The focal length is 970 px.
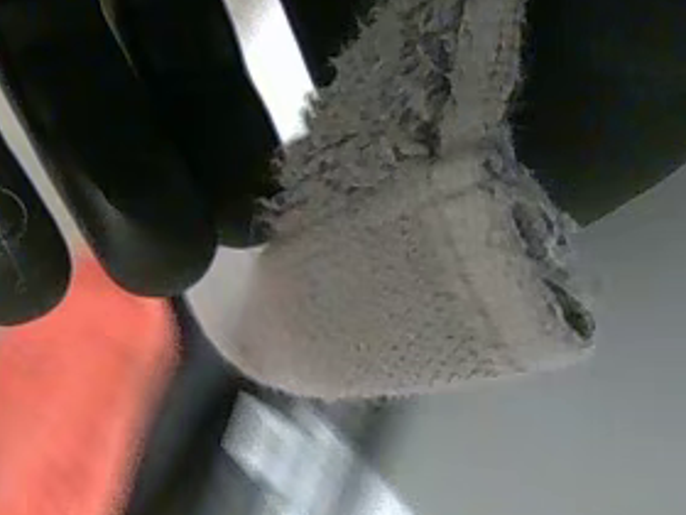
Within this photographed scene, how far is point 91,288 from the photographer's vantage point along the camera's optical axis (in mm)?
388

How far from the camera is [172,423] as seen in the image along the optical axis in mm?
292

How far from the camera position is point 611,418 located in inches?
9.25

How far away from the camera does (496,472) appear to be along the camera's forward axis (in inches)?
10.02

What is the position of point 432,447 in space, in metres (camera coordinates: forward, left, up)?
(0.277, -0.025, -0.055)

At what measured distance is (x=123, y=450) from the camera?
0.956ft

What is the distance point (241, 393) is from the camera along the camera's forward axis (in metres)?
0.291

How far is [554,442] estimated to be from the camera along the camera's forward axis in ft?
0.804

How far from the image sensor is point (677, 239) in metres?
0.251

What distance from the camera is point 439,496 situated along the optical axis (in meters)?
0.265
